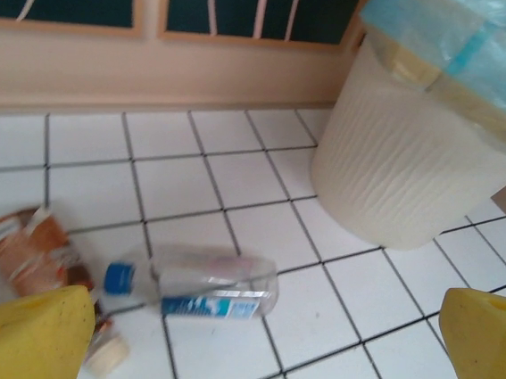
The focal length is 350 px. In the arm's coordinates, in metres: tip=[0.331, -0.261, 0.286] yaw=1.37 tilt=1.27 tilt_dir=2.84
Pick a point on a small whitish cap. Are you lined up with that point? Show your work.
Small whitish cap: pixel (108, 352)
Where the gripper would land if it went straight down: below the image
Error right in the image ≈ -0.062 m
Error up in the image ≈ 0.060 m
Image right, in the arm's axes = (cos(yaw), sin(yaw)) = (cos(1.37), sin(1.37)) = (0.199, 0.980)
Image up, in the arm's axes = (-sin(yaw), cos(yaw)) = (-0.980, 0.199)
Move = error right × image right + error up × image up = -0.062 × (0.199, 0.980) + 0.060 × (-0.980, 0.199) = (-0.071, -0.049) m
New position = tip + move = (0.331, -0.261) + (-0.071, -0.049) = (0.260, -0.310) m
Distance to move = √((-0.071)² + (-0.049)²) = 0.086 m
Lined up (within 0.02 m)? 0.086 ≥ 0.02, so no
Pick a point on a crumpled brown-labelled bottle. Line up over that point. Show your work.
Crumpled brown-labelled bottle: pixel (31, 249)
Where the gripper would land if it went straight down: below the image
Error right in the image ≈ -0.144 m
Error up in the image ≈ 0.127 m
Image right, in the arm's axes = (cos(yaw), sin(yaw)) = (cos(1.37), sin(1.37)) = (0.199, 0.980)
Image up, in the arm's axes = (-sin(yaw), cos(yaw)) = (-0.980, 0.199)
Move = error right × image right + error up × image up = -0.144 × (0.199, 0.980) + 0.127 × (-0.980, 0.199) = (-0.153, -0.116) m
New position = tip + move = (0.331, -0.261) + (-0.153, -0.116) = (0.178, -0.377) m
Distance to move = √((-0.153)² + (-0.116)²) = 0.192 m
Lined up before the move (within 0.02 m)? 0.192 ≥ 0.02, so no
